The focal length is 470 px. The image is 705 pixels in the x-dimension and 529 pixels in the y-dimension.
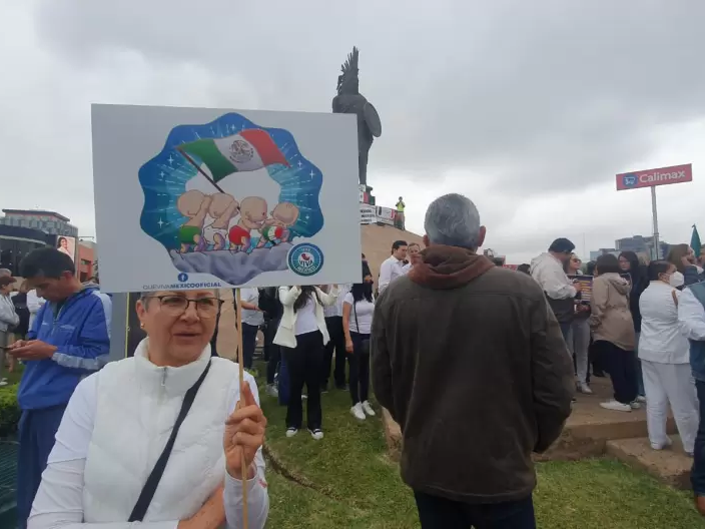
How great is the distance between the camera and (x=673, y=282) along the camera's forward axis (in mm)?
5417

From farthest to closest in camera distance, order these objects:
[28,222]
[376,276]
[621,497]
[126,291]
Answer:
[28,222] > [376,276] > [621,497] > [126,291]

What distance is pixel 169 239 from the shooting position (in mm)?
1868

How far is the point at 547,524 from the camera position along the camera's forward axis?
323 cm

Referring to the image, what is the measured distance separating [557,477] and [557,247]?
2618 mm

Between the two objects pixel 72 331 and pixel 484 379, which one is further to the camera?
pixel 72 331

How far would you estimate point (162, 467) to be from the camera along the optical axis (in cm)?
157

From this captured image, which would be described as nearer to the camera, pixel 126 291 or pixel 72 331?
pixel 126 291

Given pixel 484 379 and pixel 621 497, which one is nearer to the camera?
pixel 484 379

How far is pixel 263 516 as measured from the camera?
162 centimetres

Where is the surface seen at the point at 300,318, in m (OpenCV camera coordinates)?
(-0.54, 0.56, 5.02)

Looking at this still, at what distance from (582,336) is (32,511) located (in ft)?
19.1

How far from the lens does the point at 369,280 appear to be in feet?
19.4

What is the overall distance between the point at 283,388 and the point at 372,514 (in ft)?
8.70

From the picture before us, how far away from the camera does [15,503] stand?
141 inches

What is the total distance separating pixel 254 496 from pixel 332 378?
609 centimetres

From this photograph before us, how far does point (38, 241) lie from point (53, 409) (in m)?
39.3

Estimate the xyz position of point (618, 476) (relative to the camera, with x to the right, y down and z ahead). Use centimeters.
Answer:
(222, 177, 392)

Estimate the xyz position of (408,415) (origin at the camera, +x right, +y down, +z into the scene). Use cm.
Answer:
(25, 67, 211)

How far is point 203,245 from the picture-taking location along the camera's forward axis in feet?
6.34

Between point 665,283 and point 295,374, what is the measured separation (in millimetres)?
3644

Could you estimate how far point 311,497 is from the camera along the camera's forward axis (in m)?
3.84

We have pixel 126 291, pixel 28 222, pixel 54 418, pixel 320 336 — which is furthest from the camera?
pixel 28 222
